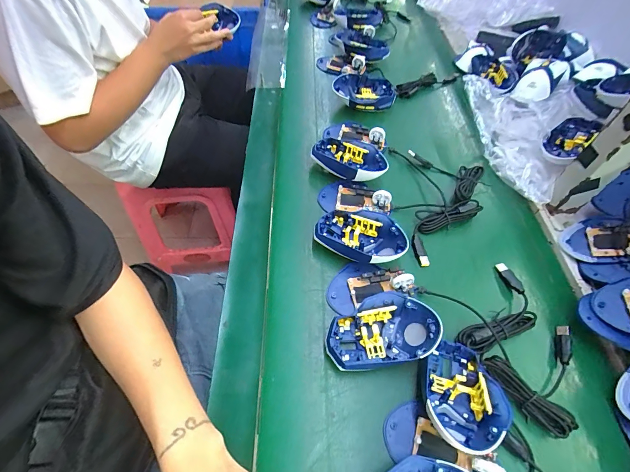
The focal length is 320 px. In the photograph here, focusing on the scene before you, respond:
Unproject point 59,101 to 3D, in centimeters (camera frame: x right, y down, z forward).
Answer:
(-42.6, -22.5, 53.2)

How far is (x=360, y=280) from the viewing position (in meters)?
0.404

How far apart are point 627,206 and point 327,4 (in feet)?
2.439

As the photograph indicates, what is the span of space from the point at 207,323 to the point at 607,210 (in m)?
0.593

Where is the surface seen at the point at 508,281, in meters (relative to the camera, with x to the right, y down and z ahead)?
(0.249, 0.059, 0.413)

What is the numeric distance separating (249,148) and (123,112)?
331mm

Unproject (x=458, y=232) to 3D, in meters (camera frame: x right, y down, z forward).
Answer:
(0.206, -0.005, 0.461)

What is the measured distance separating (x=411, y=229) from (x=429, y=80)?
0.367 m

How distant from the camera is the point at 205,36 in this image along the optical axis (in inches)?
26.32

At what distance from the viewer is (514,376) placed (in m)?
0.331

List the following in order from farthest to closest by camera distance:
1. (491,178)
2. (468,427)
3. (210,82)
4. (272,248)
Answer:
1. (210,82)
2. (491,178)
3. (272,248)
4. (468,427)

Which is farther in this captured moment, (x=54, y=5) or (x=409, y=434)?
(x=54, y=5)

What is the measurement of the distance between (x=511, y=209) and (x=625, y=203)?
134mm

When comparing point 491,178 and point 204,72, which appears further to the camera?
point 204,72

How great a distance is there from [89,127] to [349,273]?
625 millimetres

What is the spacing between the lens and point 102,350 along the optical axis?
31.8 cm

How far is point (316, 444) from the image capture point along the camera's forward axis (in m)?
0.316

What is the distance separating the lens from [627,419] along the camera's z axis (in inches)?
12.81

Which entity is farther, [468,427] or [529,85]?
[529,85]

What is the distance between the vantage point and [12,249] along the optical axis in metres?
0.244

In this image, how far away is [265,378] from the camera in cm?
34.3

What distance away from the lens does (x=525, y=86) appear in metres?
0.592

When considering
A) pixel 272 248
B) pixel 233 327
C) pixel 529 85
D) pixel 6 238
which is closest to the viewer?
pixel 6 238
